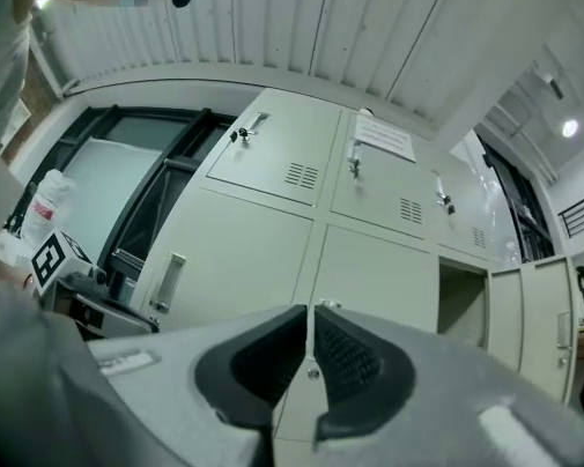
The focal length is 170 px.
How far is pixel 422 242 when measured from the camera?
360mm

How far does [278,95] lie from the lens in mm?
519

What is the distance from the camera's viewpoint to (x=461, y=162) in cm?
50.5

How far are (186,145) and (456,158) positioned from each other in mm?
1962

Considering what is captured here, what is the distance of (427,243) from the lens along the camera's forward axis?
0.360 meters

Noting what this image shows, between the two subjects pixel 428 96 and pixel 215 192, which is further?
pixel 428 96

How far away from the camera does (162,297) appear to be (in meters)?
0.282

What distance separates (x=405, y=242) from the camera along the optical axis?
0.356 m

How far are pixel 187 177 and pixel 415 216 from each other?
1.520 m

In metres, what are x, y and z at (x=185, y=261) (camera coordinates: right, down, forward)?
(-0.200, 0.055, 0.308)

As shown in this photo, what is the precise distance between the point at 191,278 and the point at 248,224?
145mm

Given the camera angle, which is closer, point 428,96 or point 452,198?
point 452,198

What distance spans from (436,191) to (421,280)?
29.9 centimetres

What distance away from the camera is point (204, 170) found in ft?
1.250

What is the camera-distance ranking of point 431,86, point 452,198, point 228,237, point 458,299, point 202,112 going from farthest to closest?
point 202,112, point 431,86, point 458,299, point 452,198, point 228,237

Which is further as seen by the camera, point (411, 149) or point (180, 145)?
point (180, 145)

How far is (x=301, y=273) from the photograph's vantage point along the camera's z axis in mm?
319

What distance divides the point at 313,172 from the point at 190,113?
199.8cm

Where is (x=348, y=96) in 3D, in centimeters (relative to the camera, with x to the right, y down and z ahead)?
(47.1, -118.8, 120.6)

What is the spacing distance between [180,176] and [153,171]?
0.754 ft

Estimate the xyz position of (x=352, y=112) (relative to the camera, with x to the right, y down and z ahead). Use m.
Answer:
(0.209, -0.432, 0.518)

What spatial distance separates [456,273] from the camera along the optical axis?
0.472 meters

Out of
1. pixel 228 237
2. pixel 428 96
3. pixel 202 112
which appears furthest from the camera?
pixel 202 112
